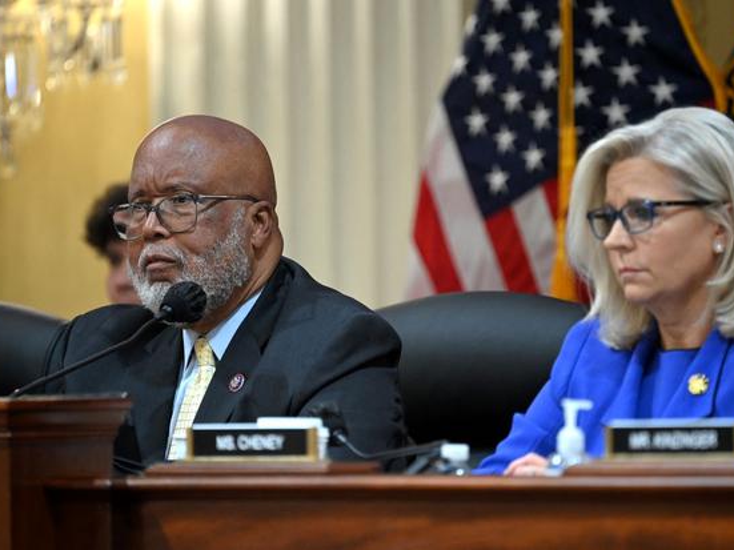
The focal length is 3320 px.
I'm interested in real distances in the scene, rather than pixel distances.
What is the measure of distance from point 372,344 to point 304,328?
0.54 feet

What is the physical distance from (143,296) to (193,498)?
245 cm

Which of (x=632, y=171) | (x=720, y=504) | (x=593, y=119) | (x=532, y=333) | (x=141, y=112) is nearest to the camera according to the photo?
(x=720, y=504)

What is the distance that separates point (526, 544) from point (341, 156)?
821 cm

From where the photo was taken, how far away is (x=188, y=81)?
12642mm

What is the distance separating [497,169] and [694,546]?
6.75 m

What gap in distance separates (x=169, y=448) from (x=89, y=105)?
24.2ft

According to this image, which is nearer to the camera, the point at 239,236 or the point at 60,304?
the point at 239,236

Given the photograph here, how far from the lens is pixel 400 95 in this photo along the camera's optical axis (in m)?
11.8

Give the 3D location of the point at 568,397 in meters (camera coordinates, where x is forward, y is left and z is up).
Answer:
(6.28, -0.38, -0.23)

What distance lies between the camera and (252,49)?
12415 millimetres

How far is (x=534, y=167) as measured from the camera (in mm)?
10452

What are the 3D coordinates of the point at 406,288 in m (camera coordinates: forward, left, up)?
(10.73, -0.13, -0.04)

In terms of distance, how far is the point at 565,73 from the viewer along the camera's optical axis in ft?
33.9

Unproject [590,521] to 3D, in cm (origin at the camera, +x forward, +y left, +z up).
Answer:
(392, -26, -29)

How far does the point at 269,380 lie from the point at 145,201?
0.55 m

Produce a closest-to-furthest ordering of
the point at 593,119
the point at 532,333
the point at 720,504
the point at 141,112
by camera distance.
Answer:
the point at 720,504
the point at 532,333
the point at 593,119
the point at 141,112

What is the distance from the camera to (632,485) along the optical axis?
12.7ft

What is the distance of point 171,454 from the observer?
658cm

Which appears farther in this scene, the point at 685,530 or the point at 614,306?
the point at 614,306

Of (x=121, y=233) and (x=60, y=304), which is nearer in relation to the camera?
(x=121, y=233)

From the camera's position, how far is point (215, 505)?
14.1ft

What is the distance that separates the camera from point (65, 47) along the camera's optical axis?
12979mm
